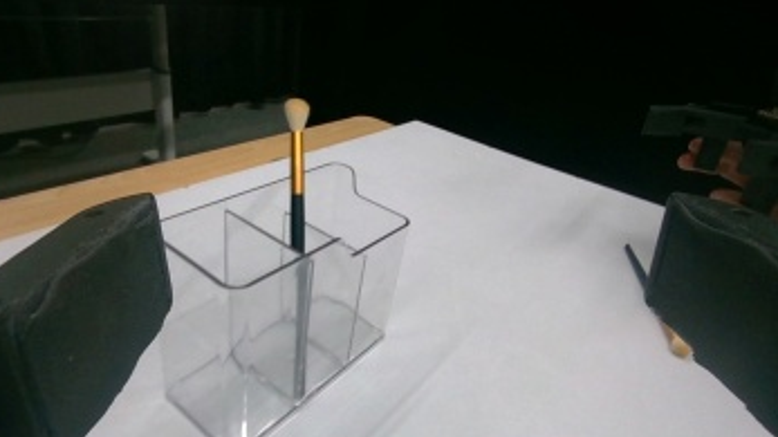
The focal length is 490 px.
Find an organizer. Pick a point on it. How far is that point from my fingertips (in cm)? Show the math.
Where the fingertips would meet: pixel (396, 207), depth ≈ 10.8 cm
Organizer: pixel (281, 312), depth ≈ 21.0 cm
Forward = object depth - fingertip depth = 21.0 - 10.8 = 10.2 cm
Right of the fingertips ≈ -4.5 cm
Down from the fingertips ≈ 4.1 cm
Total distance = √(forward² + right² + down²) = √(10.2² + (-4.5)² + 4.1²) = 11.9 cm
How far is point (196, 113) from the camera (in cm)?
251.4
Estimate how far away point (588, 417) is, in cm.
28.4
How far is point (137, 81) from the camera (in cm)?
174.5
